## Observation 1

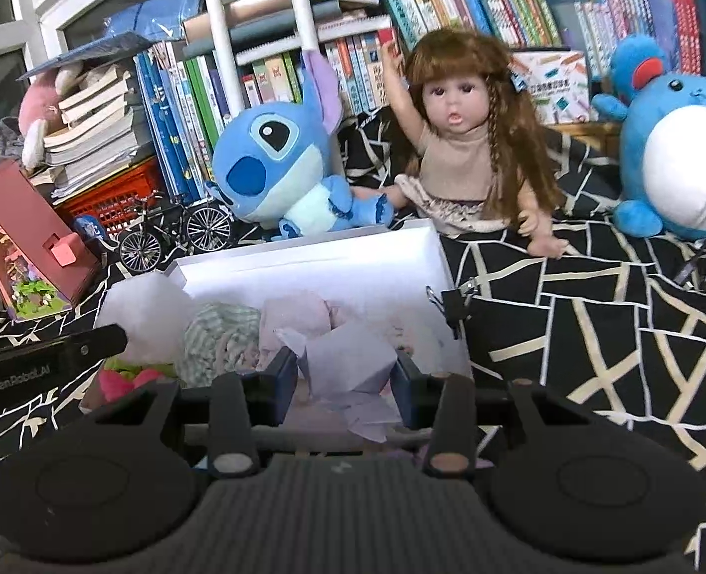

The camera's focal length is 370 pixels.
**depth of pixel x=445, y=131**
334 millimetres

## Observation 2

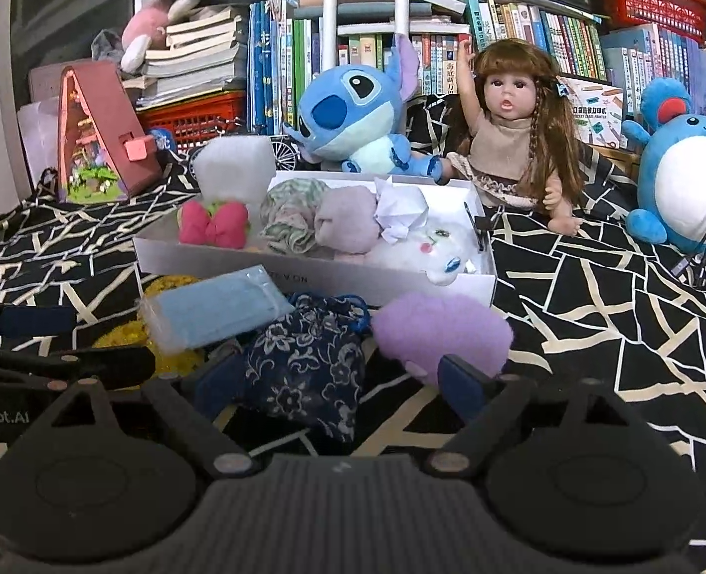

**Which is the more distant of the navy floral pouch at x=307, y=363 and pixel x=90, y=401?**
The navy floral pouch at x=307, y=363

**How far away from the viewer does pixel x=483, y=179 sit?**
440 millimetres

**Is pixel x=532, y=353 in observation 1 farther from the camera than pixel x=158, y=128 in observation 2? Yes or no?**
No

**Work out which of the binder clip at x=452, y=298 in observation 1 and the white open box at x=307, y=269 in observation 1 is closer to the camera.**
The binder clip

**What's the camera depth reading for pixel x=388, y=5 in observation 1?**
357 millimetres

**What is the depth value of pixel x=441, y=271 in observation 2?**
241 millimetres

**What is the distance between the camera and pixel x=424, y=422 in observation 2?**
173 millimetres

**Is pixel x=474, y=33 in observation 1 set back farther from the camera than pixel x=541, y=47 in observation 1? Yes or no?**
No

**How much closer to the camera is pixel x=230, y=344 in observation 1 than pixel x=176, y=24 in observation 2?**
252 millimetres

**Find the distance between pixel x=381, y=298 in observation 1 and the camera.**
318 millimetres

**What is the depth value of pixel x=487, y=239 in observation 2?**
279 millimetres

